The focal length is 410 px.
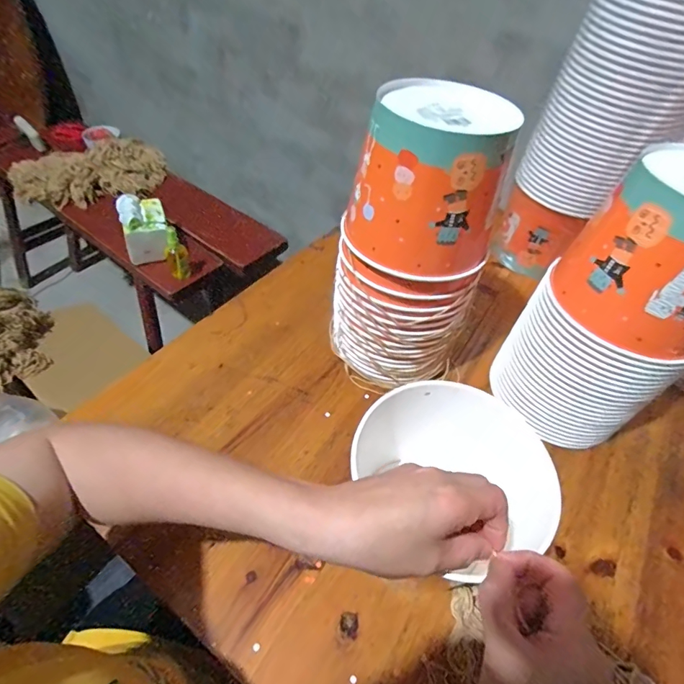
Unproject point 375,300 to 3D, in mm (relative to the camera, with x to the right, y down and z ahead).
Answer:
(37, -46, 461)

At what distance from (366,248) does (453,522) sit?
0.27 m

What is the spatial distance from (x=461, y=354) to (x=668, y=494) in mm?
287

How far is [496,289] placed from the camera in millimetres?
693

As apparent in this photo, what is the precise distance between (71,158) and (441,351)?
1.16 meters

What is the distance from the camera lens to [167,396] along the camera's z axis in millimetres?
509

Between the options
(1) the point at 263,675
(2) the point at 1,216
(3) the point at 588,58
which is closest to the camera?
(1) the point at 263,675

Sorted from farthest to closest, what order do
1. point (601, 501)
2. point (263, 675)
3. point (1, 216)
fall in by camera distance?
point (1, 216)
point (601, 501)
point (263, 675)

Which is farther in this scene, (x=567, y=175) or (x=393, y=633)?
(x=567, y=175)

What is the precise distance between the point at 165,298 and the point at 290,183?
55.9cm

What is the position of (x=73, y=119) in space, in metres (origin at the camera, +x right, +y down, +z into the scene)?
(-0.881, -0.728, 1.369)

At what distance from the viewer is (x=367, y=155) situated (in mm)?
391

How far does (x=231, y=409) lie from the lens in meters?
0.51

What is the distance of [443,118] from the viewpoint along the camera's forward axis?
0.38 metres

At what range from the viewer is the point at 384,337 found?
48.8 cm

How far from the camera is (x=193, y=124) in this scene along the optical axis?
4.535ft

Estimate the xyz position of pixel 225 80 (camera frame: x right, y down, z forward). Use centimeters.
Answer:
(-33.2, -74.7, 119.3)

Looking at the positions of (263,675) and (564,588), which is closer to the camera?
(564,588)

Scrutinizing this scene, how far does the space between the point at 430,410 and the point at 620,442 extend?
29.1 cm

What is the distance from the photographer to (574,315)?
40.7 cm

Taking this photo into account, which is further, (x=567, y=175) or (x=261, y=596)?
(x=567, y=175)

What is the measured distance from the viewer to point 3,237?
1.42m

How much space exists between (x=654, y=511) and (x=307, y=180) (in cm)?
112.2
